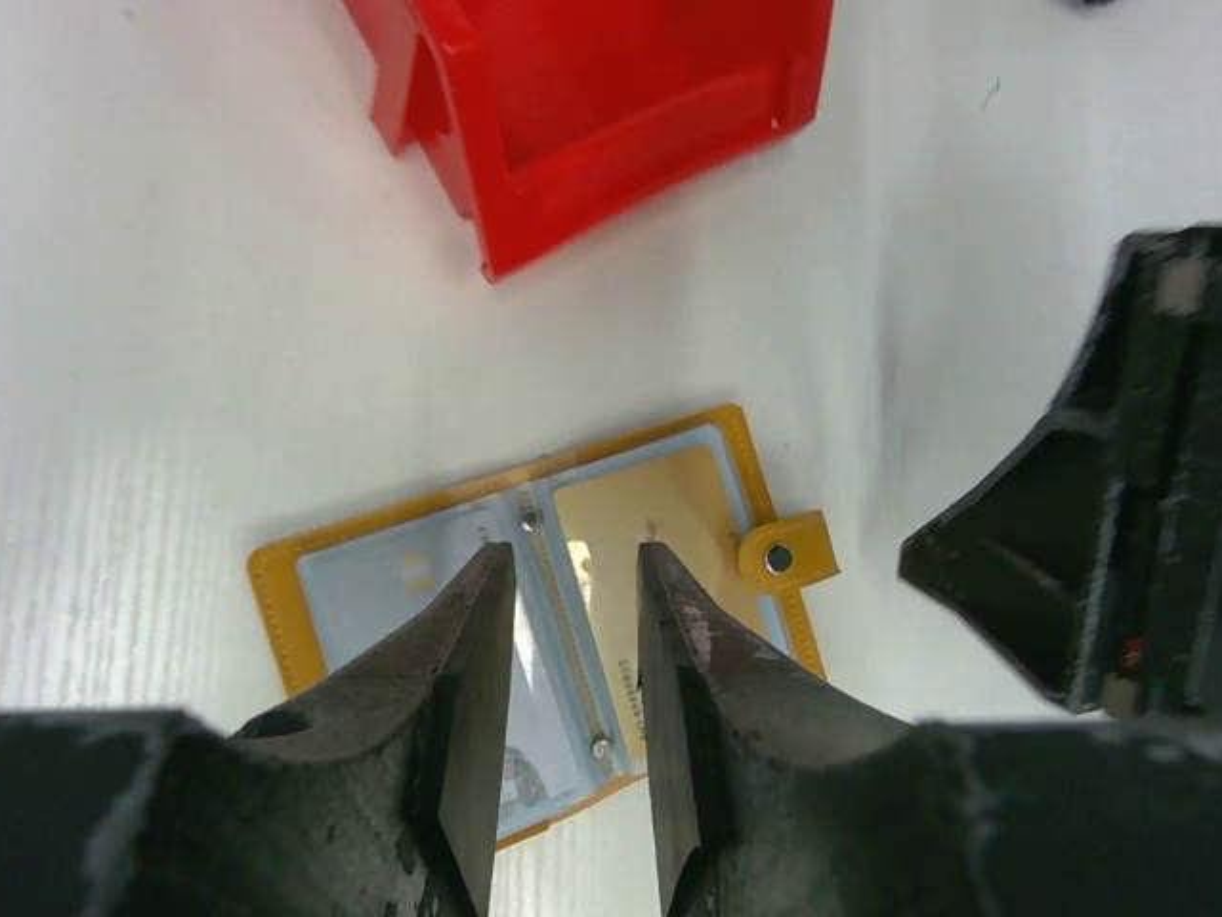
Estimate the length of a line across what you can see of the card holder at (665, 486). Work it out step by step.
Real span ~ 10.2 cm
Edge pixels: (512, 471), (614, 791)
Span in the image = sqrt((614 - 512)**2 + (791 - 471)**2) = 336 px
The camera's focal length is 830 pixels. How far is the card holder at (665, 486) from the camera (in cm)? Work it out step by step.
Distance = focal length * real span / span in the image = 830 * 10.2 / 336 = 25.2 cm
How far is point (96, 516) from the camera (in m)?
0.22
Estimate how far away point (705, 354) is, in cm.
27.4
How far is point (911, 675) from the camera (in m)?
0.29
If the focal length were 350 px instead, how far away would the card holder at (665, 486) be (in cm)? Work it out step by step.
Distance = focal length * real span / span in the image = 350 * 10.2 / 336 = 10.6 cm
